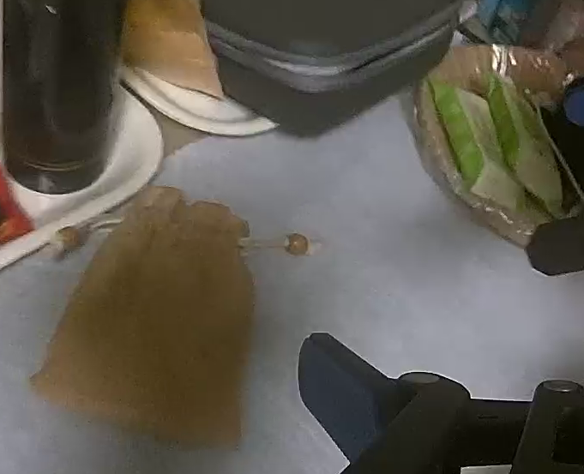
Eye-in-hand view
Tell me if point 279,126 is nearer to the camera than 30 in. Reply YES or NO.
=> YES.
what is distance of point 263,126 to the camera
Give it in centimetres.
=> About 40.7 cm.
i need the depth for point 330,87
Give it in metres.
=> About 0.370 m.
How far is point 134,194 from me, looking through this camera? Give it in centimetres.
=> About 34.3 cm.
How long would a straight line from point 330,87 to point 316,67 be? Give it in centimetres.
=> About 1.5 cm.
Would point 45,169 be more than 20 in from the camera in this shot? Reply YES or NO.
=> NO.
